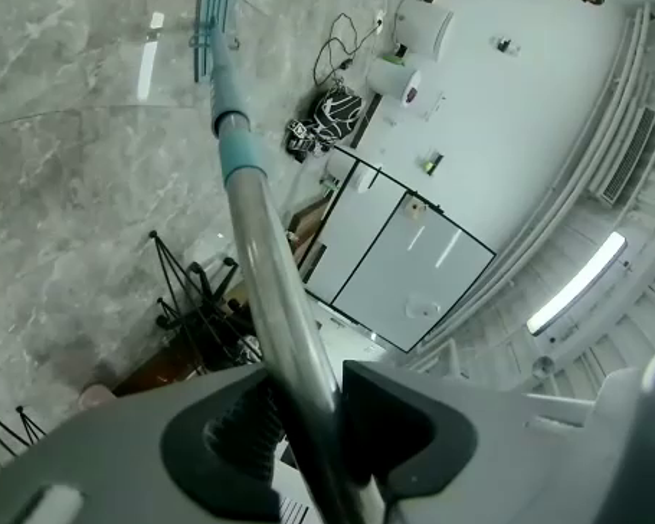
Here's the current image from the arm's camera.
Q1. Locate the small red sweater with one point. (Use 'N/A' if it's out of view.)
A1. N/A

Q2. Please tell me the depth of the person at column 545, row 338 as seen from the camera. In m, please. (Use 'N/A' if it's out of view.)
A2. N/A

